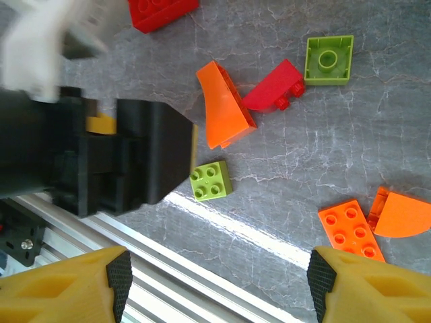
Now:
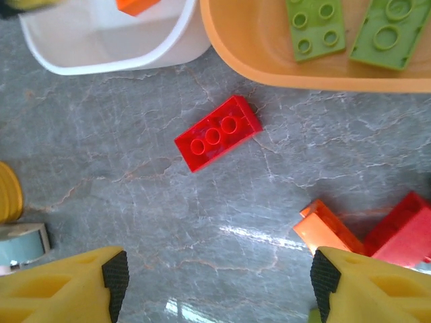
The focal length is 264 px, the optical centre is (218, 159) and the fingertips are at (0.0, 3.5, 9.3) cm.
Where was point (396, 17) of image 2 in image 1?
out of view
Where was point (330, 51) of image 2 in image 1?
out of view
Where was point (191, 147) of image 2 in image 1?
[138, 6]
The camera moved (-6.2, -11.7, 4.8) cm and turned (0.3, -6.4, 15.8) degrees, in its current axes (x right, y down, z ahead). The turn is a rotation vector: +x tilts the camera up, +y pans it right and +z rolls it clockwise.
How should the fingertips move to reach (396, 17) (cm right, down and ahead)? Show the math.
Same point in image 1: out of view, so can't triangulate
Depth by eye ≈ 14.6 cm
Right of the camera ≈ 10.0 cm
Down from the camera ≈ -8.0 cm
From the fingertips = (right, down, depth) - fingertips = (10.0, -8.0, 14.6) - (0.0, 3.5, 9.3) = (10.0, -11.5, 5.3) cm
Between the fingers? no
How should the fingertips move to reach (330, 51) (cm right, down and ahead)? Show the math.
Same point in image 1: out of view, so can't triangulate
Depth by eye ≈ 16.4 cm
Right of the camera = (x - centre x) × depth / focal length = (330 - 218) × 16.4 / 264 = 7.0 cm
Down from the camera = (y - centre y) × depth / focal length = (51 - 159) × 16.4 / 264 = -6.7 cm
From the fingertips = (right, down, depth) - fingertips = (7.0, -6.7, 16.4) - (0.0, 3.5, 9.3) = (7.0, -10.2, 7.1) cm
Between the fingers? no
